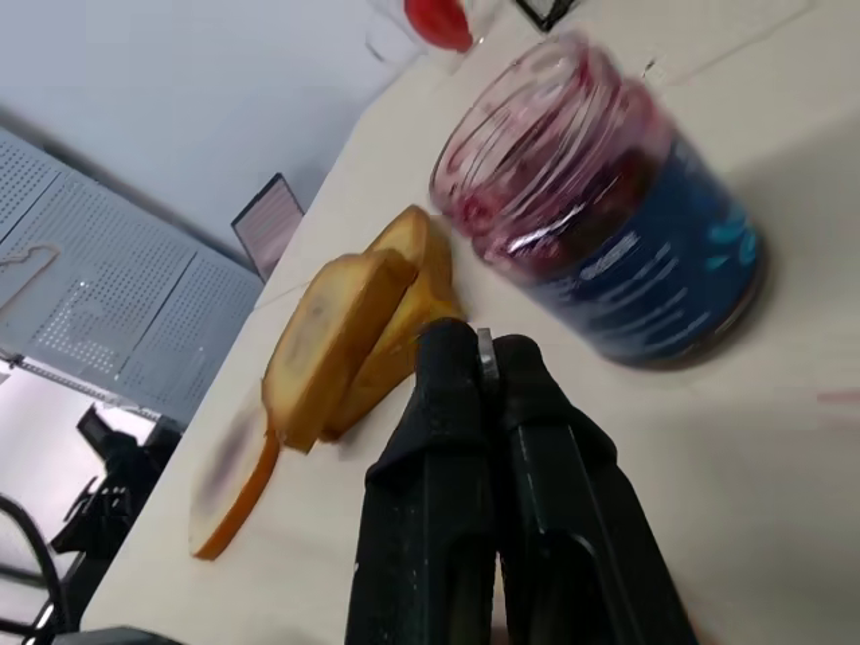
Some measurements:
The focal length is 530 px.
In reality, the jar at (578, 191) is 5 cm wide.
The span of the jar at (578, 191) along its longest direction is 9 cm.
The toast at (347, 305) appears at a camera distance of 28 cm.
